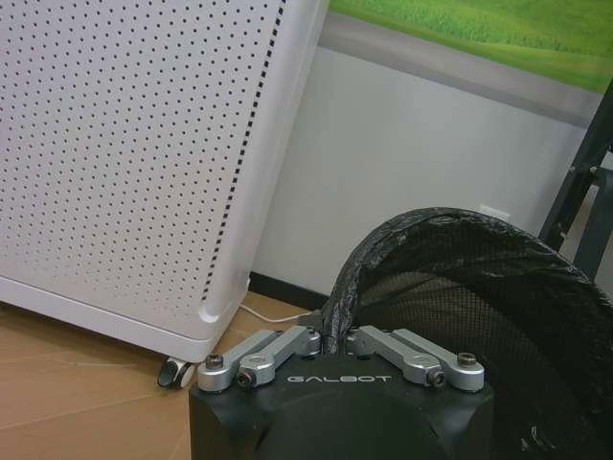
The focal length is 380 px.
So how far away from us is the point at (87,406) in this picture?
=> 21.5 inches, roughly.
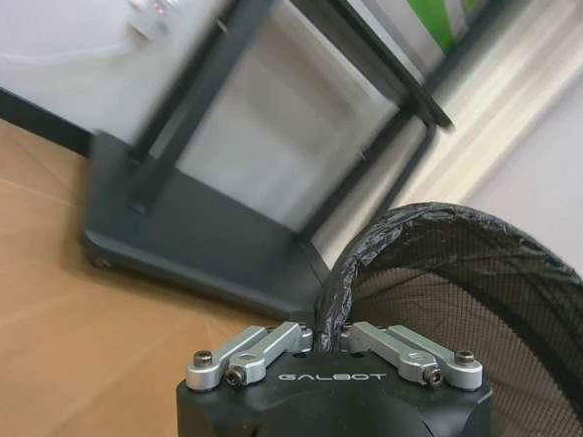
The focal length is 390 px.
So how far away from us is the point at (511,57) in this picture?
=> 41.9 inches, roughly.
